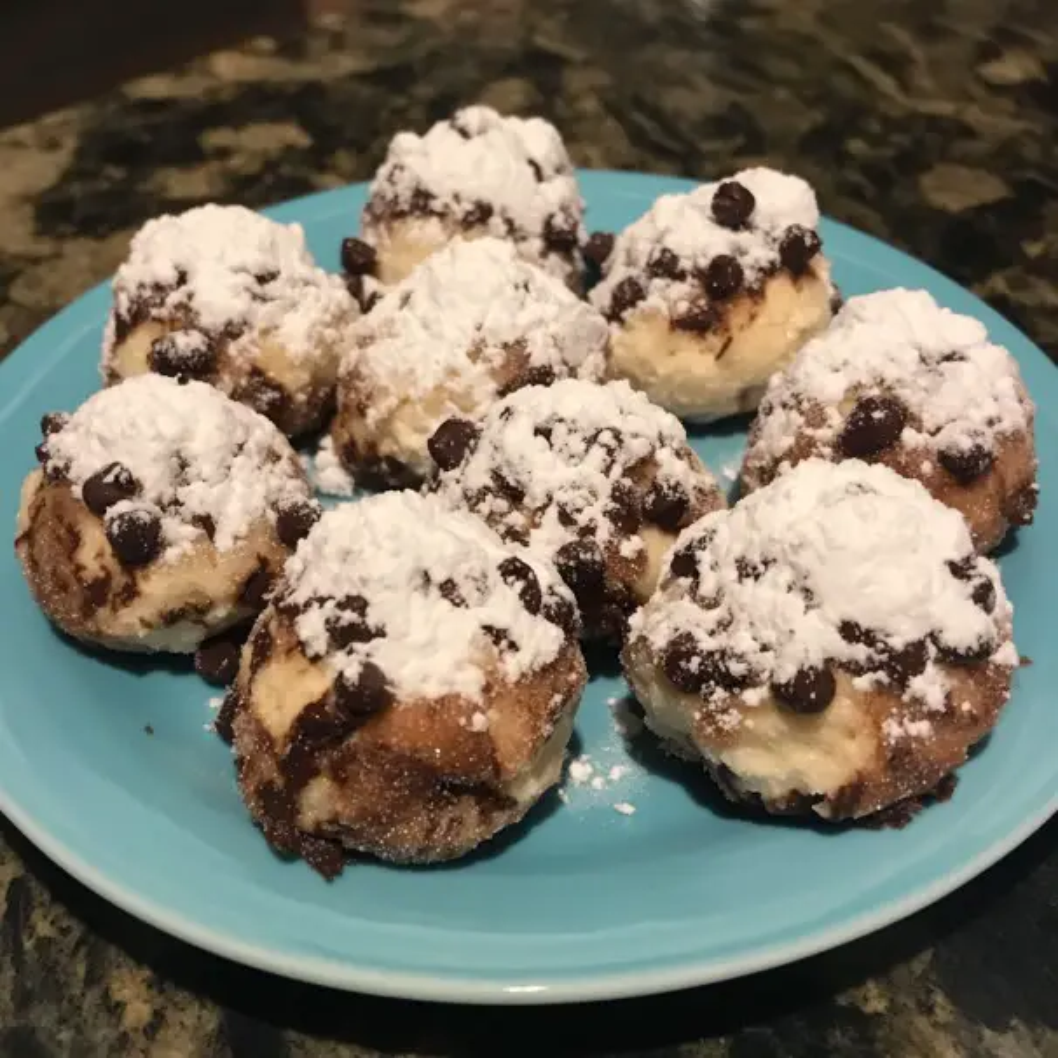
Estimate the distance that separates the chocolate chip @ (x=182, y=355) and the round pastry ball @ (x=826, y=645).
(A) 0.123m
(B) 0.543m
(C) 0.258m
(D) 0.058m

(A)

How wide should I open the fingers to get around the round pastry ball @ (x=826, y=645)?
(A) 0.090m
(B) 0.052m
(C) 0.030m

(B)

Give me the width of the chocolate chip @ (x=182, y=355), please.
(A) 0.023m
(B) 0.011m

(B)

